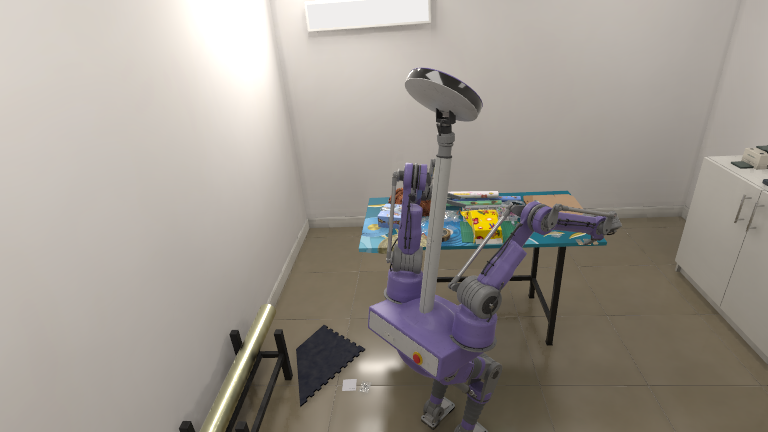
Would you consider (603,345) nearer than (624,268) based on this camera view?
Yes

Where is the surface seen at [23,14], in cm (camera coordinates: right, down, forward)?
(-96.8, -54.1, 116.3)

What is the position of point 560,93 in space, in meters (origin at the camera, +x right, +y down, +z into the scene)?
(1.346, -0.934, 3.304)

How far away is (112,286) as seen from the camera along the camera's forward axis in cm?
146.2

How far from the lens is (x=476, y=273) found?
3170 mm

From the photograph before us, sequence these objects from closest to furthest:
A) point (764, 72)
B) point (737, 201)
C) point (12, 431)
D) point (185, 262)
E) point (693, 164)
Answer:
1. point (12, 431)
2. point (185, 262)
3. point (737, 201)
4. point (764, 72)
5. point (693, 164)

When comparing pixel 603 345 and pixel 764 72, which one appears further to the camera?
pixel 764 72

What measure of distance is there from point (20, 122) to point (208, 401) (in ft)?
4.830

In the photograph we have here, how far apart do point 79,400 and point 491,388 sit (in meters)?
1.508

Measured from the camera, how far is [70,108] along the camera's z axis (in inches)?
51.58

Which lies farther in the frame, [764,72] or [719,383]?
[764,72]

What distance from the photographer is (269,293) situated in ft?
9.637

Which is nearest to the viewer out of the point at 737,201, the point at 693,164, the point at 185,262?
the point at 185,262

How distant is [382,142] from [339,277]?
116.0 cm

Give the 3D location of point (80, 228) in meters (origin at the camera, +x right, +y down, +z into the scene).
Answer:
(-0.934, 0.038, 1.333)

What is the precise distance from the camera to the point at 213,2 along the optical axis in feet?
7.424

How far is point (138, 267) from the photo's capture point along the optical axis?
1598mm

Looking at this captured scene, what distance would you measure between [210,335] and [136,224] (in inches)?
29.96

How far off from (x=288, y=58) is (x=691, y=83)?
3019 millimetres

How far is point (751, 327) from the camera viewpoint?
231.3cm

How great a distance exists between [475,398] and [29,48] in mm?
1966

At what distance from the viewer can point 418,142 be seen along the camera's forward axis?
3552 mm

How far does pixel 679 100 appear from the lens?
3.273 metres
